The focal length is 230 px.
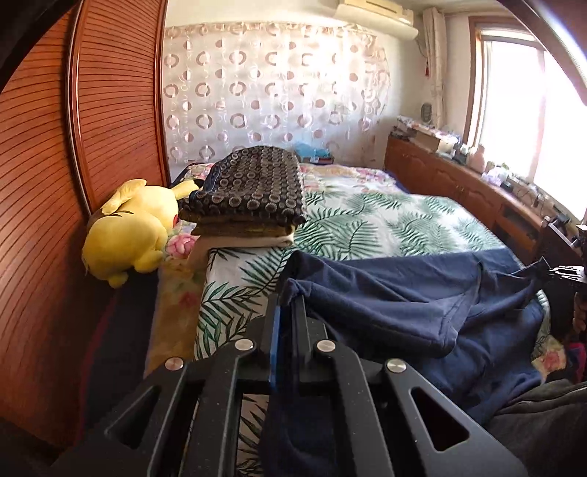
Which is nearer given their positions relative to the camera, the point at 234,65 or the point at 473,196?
the point at 473,196

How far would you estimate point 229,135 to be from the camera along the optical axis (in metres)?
1.82

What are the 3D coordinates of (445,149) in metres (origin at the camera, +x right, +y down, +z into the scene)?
(1.307, -0.810, 1.421)

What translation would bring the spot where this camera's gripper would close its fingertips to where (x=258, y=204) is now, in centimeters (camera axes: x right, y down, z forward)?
(-3.7, -8.6, 14.4)

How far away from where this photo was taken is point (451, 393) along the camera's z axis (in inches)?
5.02

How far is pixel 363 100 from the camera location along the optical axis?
1.74 metres

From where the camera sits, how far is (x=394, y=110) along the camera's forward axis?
1.82 meters

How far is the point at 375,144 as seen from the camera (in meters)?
2.02

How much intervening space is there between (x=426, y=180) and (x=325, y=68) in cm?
132.6

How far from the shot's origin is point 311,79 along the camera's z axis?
1605 millimetres

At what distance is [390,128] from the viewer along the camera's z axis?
1.94 metres

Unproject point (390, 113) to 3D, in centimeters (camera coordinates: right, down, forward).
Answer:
(103.3, -134.4, 183.4)

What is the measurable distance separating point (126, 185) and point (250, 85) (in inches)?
62.69

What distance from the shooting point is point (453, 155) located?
1.41 meters

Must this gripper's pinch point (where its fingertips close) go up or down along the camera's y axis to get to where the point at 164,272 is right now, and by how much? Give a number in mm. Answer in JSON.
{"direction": "down", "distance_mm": 35}

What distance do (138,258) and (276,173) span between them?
0.38 meters

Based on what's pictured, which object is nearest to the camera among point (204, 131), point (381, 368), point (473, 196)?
point (381, 368)

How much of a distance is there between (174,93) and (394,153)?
7.141 ft

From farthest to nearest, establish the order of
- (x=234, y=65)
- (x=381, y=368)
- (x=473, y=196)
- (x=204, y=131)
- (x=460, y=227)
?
(x=204, y=131), (x=234, y=65), (x=473, y=196), (x=460, y=227), (x=381, y=368)

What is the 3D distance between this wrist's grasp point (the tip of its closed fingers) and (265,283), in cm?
14.8

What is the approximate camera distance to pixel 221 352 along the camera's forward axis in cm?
7.0

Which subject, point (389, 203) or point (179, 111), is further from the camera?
point (179, 111)

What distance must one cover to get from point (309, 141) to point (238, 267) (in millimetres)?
1977

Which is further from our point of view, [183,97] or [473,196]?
[183,97]

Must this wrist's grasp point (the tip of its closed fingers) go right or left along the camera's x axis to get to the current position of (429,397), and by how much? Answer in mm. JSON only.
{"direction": "right", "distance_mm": 42}

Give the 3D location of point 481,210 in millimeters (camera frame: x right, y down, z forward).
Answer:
(1282, -239, 1077)

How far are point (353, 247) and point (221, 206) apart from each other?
0.683 feet
